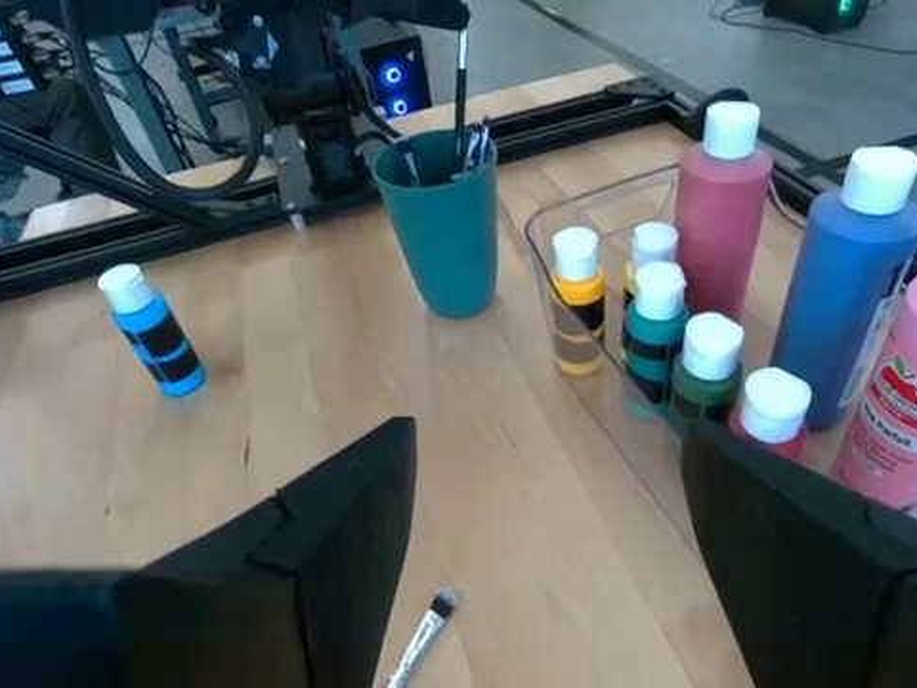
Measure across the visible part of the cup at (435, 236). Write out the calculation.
Real size ~ 13.4 cm
Edge pixels: (433, 130), (437, 314)
Size in the image = sqrt((437 - 433)**2 + (314 - 130)**2) = 184 px
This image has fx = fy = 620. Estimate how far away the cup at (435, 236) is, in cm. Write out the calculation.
Distance = focal length * real size / size in the image = 620 * 13.4 / 184 = 45.2 cm
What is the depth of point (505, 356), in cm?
44.9
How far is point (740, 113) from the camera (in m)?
0.324
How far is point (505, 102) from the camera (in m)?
0.772
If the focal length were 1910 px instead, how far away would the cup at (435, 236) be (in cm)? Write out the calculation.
Distance = focal length * real size / size in the image = 1910 * 13.4 / 184 = 139.1 cm
